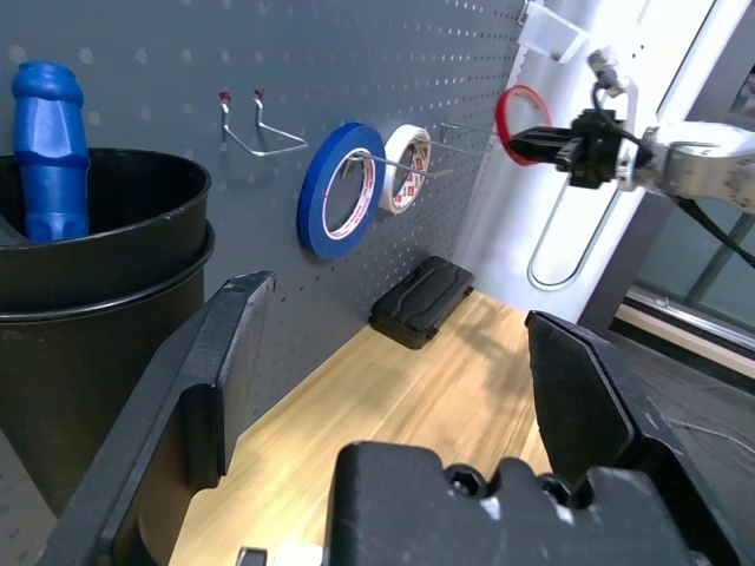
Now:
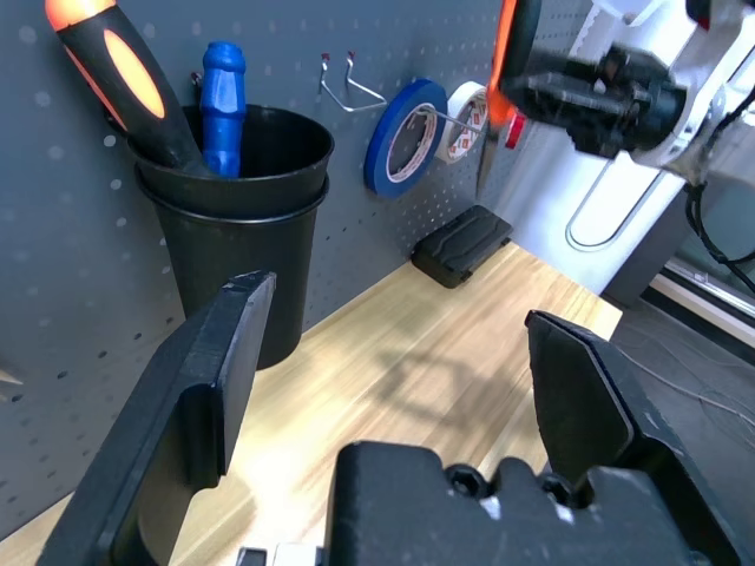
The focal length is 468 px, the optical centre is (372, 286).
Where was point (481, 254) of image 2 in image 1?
[445, 307]
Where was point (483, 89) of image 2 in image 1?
[421, 131]
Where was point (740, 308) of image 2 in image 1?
[704, 328]
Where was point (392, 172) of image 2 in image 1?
[331, 229]
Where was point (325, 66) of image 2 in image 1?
[225, 108]
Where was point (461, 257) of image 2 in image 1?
[424, 314]
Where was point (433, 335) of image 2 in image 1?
[404, 406]
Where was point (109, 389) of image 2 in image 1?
out of view
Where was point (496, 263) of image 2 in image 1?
[462, 315]
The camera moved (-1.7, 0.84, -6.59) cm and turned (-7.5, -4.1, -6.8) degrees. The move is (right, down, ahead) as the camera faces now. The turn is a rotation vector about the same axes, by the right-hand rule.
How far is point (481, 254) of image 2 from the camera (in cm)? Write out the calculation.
In image 1: (445, 307)
Lens distortion: small
Corrected for the turn = (445, 307) rotated by (7.5, 4.1, 6.8) degrees = (480, 256)
Shift in y = 256 - 254 = 2 px, too small to triangulate
Estimated depth ≈ 69.8 cm
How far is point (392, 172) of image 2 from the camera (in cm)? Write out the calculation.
In image 1: (331, 229)
Lens distortion: small
Corrected for the turn = (331, 229) rotated by (7.5, 4.1, 6.8) degrees = (375, 163)
Shift in x = 375 - 392 = -17 px
Pixels from centre = 375 - 372 = 3 px
Depth = (focal length × move right - pixels from centre × move ahead) / shift = (468 × (-1.7) - 3 × (-6.59)) / (-17) = (-795.6 - (-19.77)) / (-17) = -775.83 / (-17) = 45.6 cm
